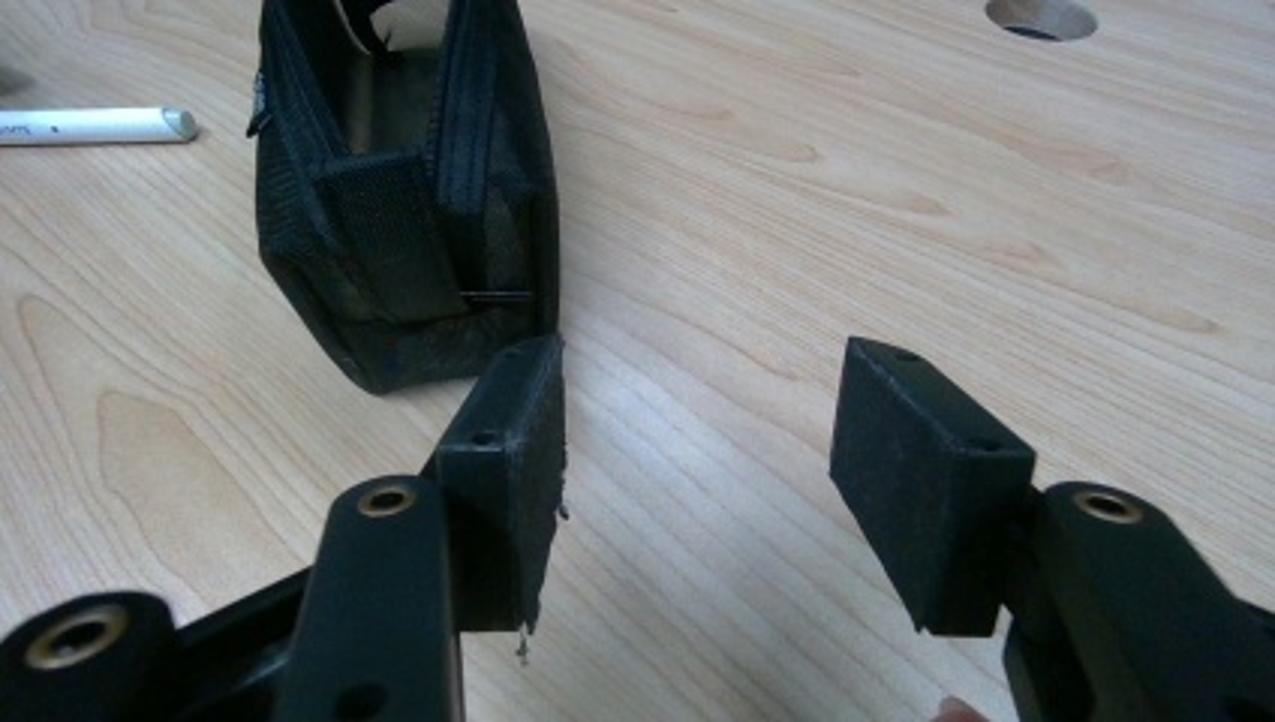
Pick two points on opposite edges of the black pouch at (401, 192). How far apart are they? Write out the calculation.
True span ≈ 6.4 cm
Edge pixels: (257, 200), (554, 184)
Span in pixels = sqrt((554 - 257)^2 + (200 - 184)^2) = 297 px
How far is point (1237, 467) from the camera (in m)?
0.164
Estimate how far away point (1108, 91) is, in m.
0.270
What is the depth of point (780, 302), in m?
0.201
